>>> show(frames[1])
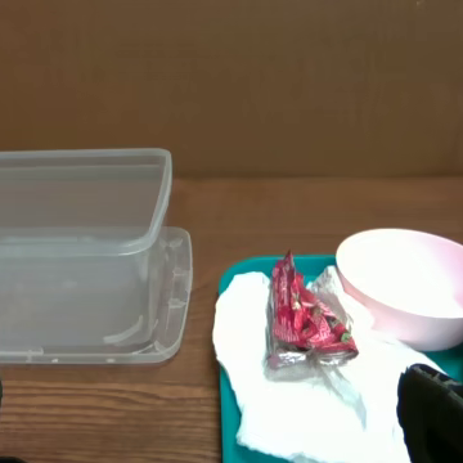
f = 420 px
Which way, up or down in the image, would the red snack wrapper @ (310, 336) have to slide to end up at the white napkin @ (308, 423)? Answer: down
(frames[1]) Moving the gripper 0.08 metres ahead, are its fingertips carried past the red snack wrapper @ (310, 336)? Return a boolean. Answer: false
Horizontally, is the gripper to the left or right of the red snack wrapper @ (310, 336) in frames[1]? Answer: left
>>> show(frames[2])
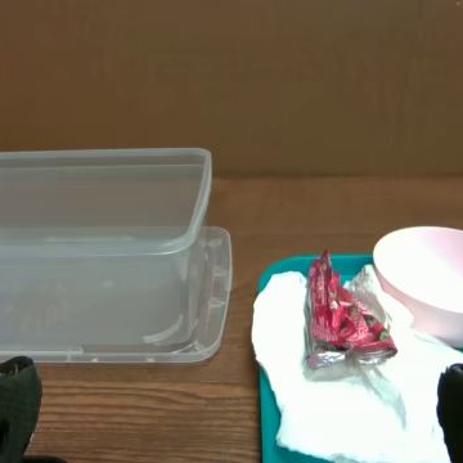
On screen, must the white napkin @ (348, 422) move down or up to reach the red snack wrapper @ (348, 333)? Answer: up
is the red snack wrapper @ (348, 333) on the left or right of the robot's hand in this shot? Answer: right
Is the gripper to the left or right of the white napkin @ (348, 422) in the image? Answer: left
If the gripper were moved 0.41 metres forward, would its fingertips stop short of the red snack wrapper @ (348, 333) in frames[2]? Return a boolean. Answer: false
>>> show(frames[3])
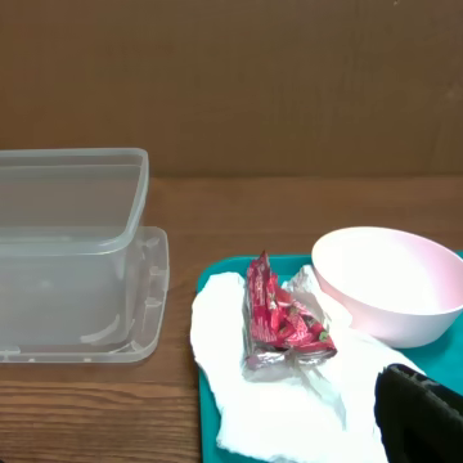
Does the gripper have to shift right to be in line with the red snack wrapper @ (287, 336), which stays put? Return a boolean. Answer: true
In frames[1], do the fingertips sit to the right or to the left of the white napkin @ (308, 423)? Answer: left
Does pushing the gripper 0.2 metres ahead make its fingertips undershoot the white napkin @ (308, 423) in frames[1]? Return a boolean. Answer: false
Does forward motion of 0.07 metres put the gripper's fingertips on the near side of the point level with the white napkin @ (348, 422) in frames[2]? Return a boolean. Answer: true
